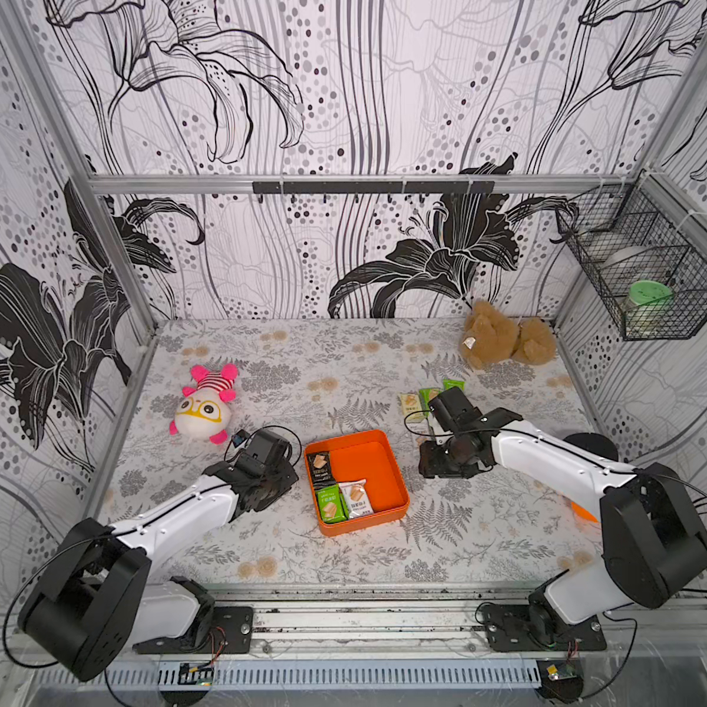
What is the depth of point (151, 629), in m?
0.55
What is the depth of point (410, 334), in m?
1.21
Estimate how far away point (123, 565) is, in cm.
43.0
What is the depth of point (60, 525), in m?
0.89
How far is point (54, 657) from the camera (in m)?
0.43
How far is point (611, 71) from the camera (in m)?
0.80
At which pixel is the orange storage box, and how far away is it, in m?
(359, 481), 0.903 m
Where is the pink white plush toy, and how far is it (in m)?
(203, 410), 0.960 m
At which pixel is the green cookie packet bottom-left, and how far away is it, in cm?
(333, 508), 86.1 cm
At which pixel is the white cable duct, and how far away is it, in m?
(128, 675), 0.718 m
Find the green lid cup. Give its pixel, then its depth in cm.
(645, 294), 80.3 cm
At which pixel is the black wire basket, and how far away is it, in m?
(654, 264), 0.805 m
